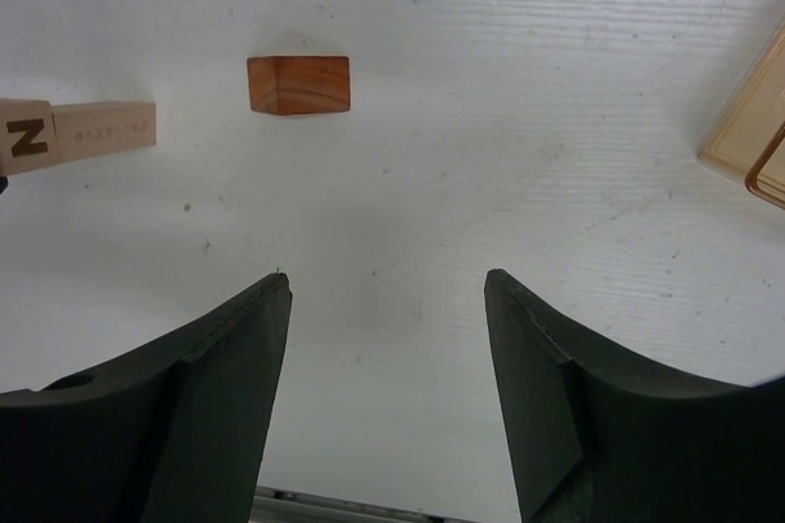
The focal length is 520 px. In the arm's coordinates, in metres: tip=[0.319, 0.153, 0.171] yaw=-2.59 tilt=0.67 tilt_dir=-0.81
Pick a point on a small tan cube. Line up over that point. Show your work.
Small tan cube: at (22, 145)
Where the gripper would land: (439, 193)
Offset right in the picture ≈ -0.169 m
Offset up in the picture ≈ 0.034 m
Picture right, in the arm's axes = (cos(yaw), sin(yaw)) = (cos(-2.59), sin(-2.59)) = (-0.852, -0.524)
Picture up, in the arm's axes = (-sin(yaw), cos(yaw)) = (0.524, -0.852)
Move = offset right * picture right + offset up * picture up = -0.169 * (-0.852, -0.524) + 0.034 * (0.524, -0.852) = (0.162, 0.060) m
Goal = tip + move = (0.319, 0.153) + (0.162, 0.060) = (0.481, 0.213) m
Distance to move = sqrt(0.162^2 + 0.060^2) = 0.173 m
Lined up to begin with (within 0.02 m)? 0.173 >= 0.02, so no
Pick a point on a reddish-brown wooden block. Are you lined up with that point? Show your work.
Reddish-brown wooden block: at (288, 85)
Where the gripper would land: (439, 193)
Offset right in the picture ≈ -0.075 m
Offset up in the picture ≈ 0.060 m
Picture right, in the arm's axes = (cos(yaw), sin(yaw)) = (cos(-2.59), sin(-2.59)) = (-0.852, -0.524)
Picture up, in the arm's axes = (-sin(yaw), cos(yaw)) = (0.524, -0.852)
Move = offset right * picture right + offset up * picture up = -0.075 * (-0.852, -0.524) + 0.060 * (0.524, -0.852) = (0.095, -0.012) m
Goal = tip + move = (0.319, 0.153) + (0.095, -0.012) = (0.414, 0.141) m
Distance to move = sqrt(0.095^2 + (-0.012)^2) = 0.096 m
Lined up (within 0.02 m)? 0.096 >= 0.02, so no
